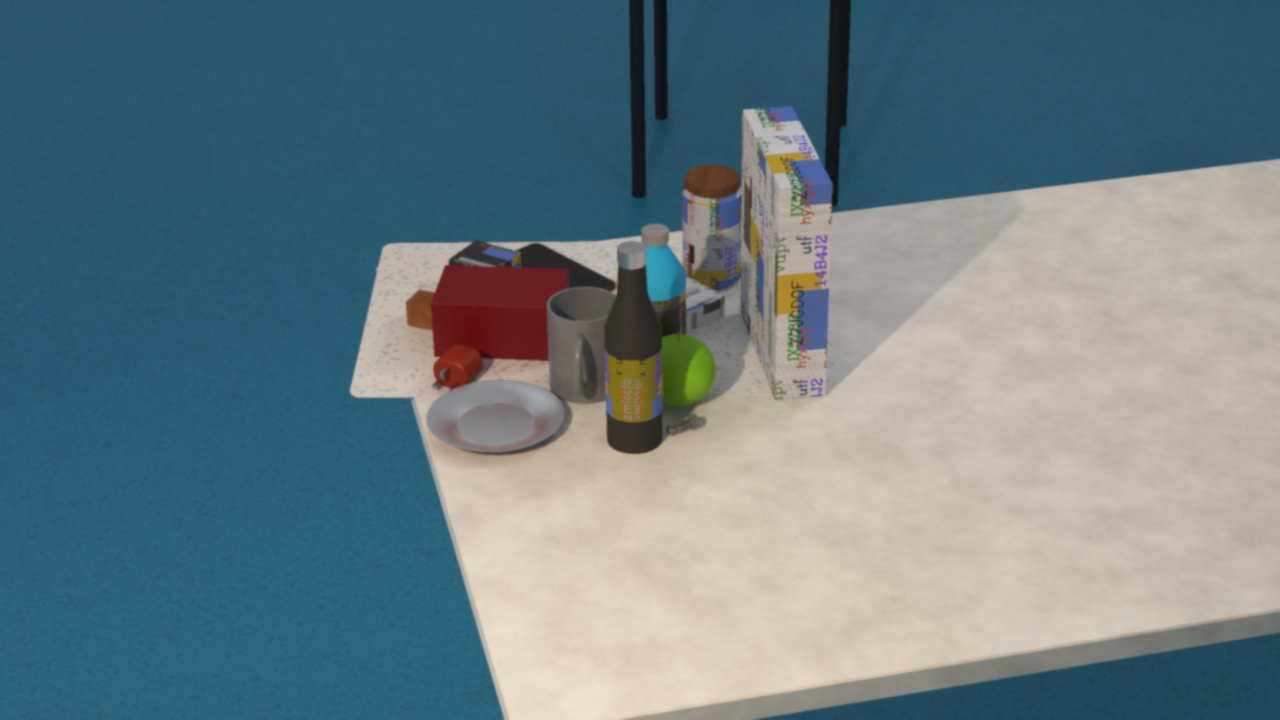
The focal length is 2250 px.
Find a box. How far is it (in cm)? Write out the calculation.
Location: (785, 251)
Edge pixels: (784, 398), (788, 106)
Span in the image = √((788 - 784)² + (398 - 106)²) = 292 px
Actual span ≈ 32.7 cm
Depth = focal length · actual span / span in the image = 2250 · 32.7 / 292 = 252.0 cm
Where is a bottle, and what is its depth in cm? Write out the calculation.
Location: (633, 359)
Edge pixels: (605, 347), (661, 347)
Span in the image = 661 - 605 = 56 px
Actual span ≈ 5.8 cm
Depth = focal length · actual span / span in the image = 2250 · 5.8 / 56 = 233.0 cm
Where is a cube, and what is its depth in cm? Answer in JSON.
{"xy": [420, 310], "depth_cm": 261.2}
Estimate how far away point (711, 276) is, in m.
2.682
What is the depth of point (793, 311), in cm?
242.2
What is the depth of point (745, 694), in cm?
203.5
